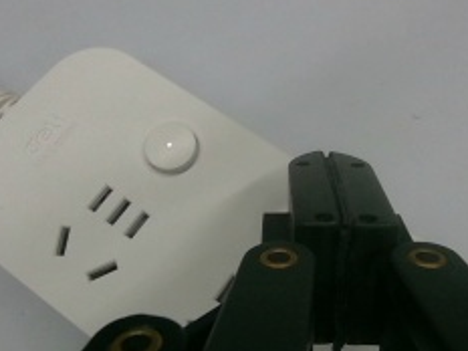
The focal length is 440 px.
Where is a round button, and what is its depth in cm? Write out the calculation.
Pixel: (170, 146)
Edges: (144, 147), (198, 147)
Size in pixels = 198 − 144 = 54 px
Physical size ≈ 1.5 cm
Depth = focal length × physical size ÷ size in pixels = 440 × 1.5 ÷ 54 = 12.2 cm
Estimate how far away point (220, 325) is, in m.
0.060
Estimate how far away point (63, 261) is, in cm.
11.1
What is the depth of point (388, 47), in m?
0.170
